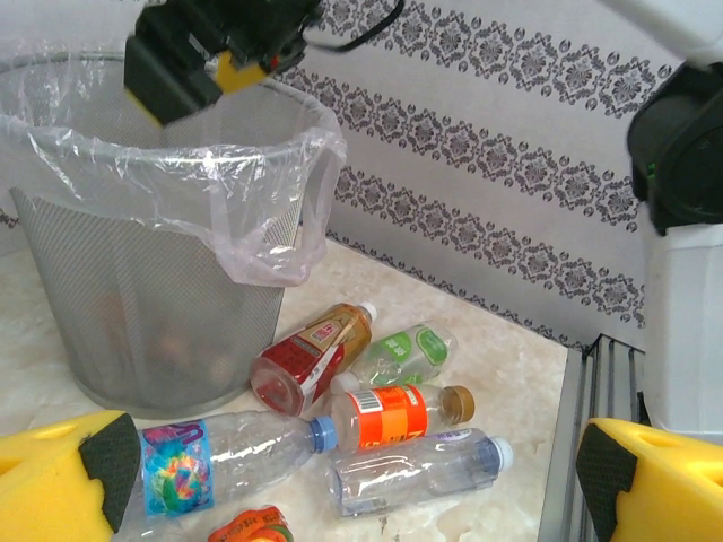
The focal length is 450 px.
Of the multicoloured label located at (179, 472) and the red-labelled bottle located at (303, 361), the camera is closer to the multicoloured label.
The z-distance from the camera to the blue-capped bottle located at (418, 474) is 39 cm.
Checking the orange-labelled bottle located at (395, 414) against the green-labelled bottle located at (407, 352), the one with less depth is the orange-labelled bottle.
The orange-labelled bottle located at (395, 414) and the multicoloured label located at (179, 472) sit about 19 cm from each other.
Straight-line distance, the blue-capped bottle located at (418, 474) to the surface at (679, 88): 35 cm.
